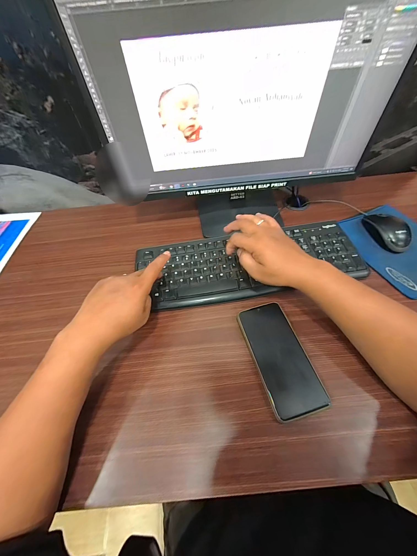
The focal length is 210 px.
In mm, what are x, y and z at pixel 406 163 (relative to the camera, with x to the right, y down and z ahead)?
(554, -320, 595)

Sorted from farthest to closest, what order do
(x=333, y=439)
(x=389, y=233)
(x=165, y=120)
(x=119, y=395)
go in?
(x=389, y=233) > (x=165, y=120) > (x=119, y=395) > (x=333, y=439)

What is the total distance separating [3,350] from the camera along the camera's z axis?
1.196ft

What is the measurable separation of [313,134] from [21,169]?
2.186 feet

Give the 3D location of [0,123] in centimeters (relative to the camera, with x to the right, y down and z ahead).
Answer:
(-43.6, -32.4, 44.5)

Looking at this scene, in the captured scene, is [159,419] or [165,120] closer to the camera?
[159,419]

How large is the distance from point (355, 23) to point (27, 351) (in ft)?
2.272

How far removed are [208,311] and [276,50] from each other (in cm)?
40.1

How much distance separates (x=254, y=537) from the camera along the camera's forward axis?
21.1 cm

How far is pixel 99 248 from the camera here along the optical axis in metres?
0.498

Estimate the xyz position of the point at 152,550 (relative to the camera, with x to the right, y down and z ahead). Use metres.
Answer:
(-0.103, 0.500, 0.391)

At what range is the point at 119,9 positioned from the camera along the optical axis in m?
0.259

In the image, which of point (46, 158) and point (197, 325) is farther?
point (46, 158)

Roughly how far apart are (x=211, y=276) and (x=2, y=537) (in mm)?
367

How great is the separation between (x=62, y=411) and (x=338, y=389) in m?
0.347

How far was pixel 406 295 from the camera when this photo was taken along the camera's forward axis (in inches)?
14.83

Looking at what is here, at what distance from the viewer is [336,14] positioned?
278 mm

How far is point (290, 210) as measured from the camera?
523 millimetres

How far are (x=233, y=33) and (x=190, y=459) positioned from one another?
0.554 metres

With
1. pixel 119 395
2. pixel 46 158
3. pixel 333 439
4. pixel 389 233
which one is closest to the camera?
pixel 333 439

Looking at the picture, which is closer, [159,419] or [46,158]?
[159,419]

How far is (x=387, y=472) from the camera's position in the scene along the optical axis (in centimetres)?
24.5

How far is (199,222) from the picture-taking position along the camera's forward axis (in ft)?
1.720
